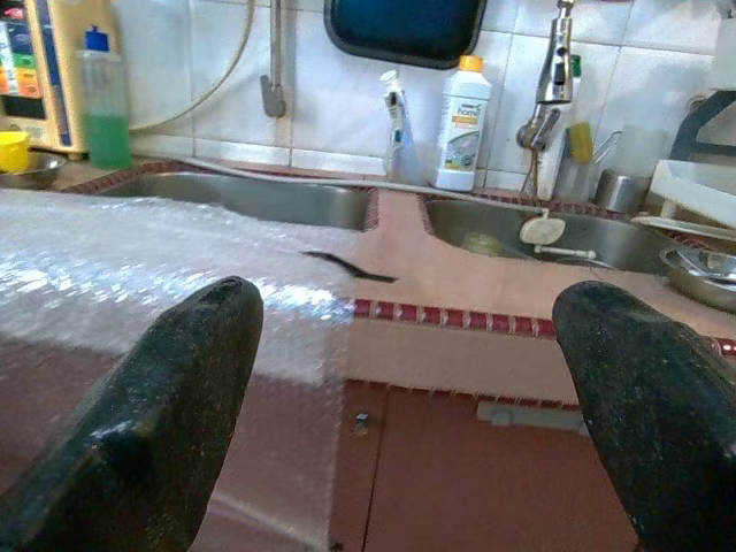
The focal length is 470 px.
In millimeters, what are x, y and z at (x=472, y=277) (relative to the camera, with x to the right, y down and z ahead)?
(105, 8, 463)

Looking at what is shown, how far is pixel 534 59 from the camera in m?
0.820

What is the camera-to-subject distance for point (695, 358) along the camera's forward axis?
6.6 cm

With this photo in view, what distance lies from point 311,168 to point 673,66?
67.9cm

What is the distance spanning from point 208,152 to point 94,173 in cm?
23.5

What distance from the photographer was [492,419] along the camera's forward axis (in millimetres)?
490

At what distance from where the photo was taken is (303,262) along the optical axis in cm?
41.9

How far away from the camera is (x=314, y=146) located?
890 millimetres

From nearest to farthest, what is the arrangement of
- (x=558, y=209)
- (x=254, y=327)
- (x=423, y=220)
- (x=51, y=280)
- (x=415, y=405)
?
1. (x=254, y=327)
2. (x=51, y=280)
3. (x=415, y=405)
4. (x=423, y=220)
5. (x=558, y=209)

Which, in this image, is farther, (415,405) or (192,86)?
(192,86)

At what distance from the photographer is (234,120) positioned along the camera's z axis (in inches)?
34.47

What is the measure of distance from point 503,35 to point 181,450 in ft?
2.959

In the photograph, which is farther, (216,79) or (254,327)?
(216,79)

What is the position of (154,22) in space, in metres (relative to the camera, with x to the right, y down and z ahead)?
(-0.380, -0.440, 0.818)

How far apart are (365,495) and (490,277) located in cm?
30.2

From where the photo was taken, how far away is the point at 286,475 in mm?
441

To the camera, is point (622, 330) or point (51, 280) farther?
point (51, 280)

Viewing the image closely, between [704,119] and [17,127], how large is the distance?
112.0 centimetres

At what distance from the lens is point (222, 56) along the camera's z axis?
0.835 meters

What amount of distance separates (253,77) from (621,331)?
0.888 metres

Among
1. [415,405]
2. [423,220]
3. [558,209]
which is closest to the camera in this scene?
[415,405]

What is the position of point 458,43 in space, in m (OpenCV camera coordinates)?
(0.154, -0.386, 0.783)

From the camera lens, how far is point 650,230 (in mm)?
755
